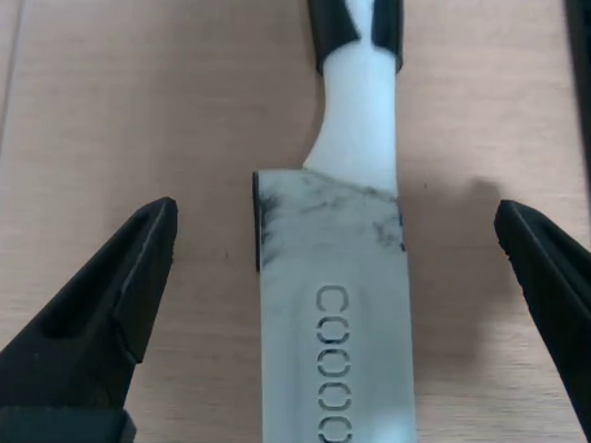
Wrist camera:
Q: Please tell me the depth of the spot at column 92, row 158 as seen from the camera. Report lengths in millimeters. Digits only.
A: 158
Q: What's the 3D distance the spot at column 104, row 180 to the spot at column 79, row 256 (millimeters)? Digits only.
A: 29
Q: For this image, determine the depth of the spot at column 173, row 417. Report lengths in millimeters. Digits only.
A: 137
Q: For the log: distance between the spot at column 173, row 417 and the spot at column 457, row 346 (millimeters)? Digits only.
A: 97
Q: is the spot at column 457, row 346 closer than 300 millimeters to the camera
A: Yep.
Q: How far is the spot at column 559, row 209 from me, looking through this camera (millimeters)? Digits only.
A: 145
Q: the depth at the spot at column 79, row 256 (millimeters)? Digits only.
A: 150
